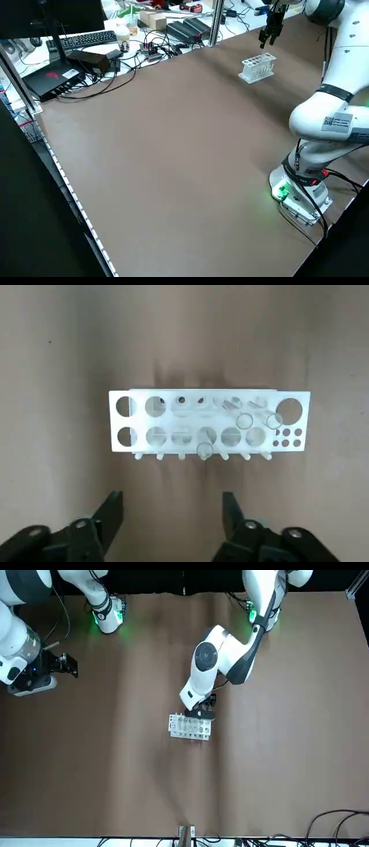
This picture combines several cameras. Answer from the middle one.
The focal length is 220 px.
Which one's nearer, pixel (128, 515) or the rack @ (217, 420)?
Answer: rack @ (217, 420)
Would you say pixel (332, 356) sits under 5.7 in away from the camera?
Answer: No
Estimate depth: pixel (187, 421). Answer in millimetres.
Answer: 248
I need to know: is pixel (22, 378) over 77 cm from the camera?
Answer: No
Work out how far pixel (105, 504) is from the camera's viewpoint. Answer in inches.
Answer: 4.8
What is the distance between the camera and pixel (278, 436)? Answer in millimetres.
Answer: 254
